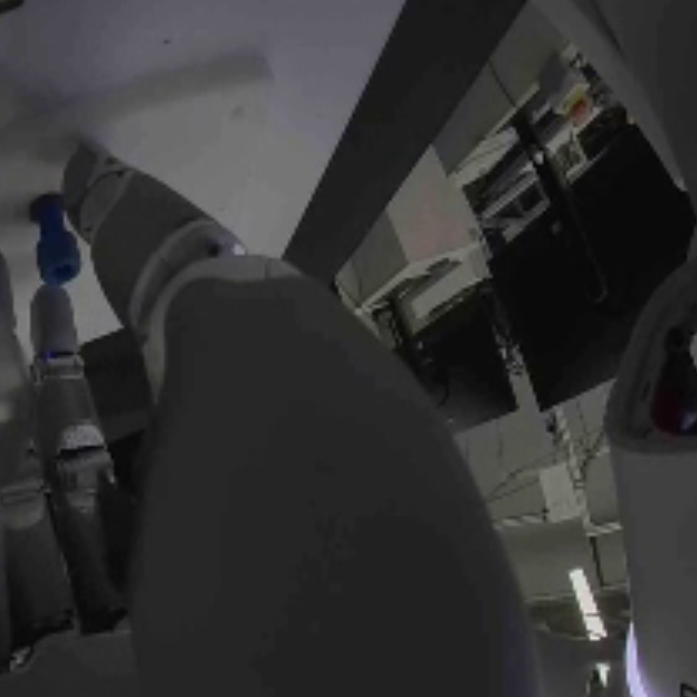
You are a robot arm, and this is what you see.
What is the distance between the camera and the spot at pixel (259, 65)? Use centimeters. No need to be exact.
12 centimeters

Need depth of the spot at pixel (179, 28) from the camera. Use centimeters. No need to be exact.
10 centimeters

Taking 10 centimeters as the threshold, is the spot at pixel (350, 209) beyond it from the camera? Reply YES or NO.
YES

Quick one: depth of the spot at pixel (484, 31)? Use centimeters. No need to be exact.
18 centimeters

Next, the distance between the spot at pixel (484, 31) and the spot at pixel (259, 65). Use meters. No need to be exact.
0.11 meters

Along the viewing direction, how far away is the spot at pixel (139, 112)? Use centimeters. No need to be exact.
10 centimeters

